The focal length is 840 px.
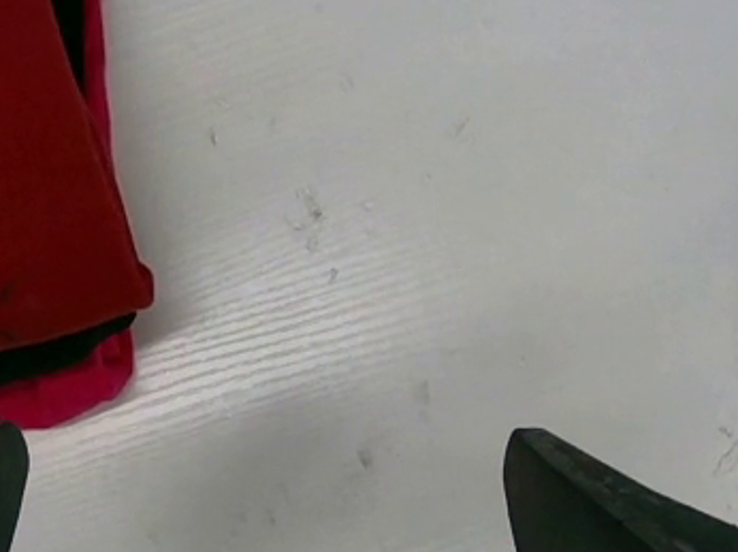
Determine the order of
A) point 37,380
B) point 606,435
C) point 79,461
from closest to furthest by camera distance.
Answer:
point 37,380
point 79,461
point 606,435

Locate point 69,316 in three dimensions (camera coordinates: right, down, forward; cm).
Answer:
(-7.7, 1.0, 20.7)

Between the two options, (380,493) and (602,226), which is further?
(602,226)

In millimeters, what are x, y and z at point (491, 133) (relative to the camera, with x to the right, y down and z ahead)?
(42, -49, 300)

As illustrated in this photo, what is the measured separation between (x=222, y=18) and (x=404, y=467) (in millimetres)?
167

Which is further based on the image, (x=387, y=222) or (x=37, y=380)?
(x=387, y=222)

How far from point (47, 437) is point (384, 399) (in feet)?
0.374

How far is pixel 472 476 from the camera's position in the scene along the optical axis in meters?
0.282

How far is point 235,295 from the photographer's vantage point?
0.281 metres

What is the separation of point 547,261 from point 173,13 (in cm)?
15.5

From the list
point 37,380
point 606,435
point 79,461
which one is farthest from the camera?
point 606,435

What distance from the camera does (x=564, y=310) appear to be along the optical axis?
29.4cm

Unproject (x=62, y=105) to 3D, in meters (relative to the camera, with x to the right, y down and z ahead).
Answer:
(-0.076, -0.043, 0.206)

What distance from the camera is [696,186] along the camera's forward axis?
306 mm

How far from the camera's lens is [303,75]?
0.966 feet

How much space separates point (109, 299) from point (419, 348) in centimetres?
11.4

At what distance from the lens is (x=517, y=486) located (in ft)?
0.474

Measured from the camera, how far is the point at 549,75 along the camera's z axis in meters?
0.305

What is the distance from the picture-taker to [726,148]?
0.309 metres

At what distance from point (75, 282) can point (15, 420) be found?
2.92 inches

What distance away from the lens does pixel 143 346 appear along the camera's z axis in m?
0.275

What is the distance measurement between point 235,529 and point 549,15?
8.25 inches

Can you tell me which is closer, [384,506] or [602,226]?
[384,506]
